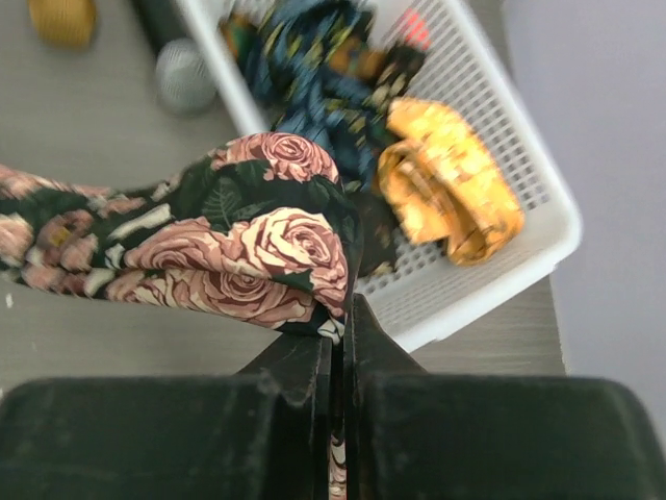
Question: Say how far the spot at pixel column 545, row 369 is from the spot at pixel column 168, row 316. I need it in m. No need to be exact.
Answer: Around 0.38 m

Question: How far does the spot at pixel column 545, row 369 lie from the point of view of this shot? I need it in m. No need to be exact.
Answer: Around 0.47 m

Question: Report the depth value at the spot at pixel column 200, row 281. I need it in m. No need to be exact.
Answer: Around 0.11 m

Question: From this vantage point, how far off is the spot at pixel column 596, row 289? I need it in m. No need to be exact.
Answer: Around 0.49 m

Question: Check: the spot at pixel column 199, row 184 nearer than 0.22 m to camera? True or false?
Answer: True

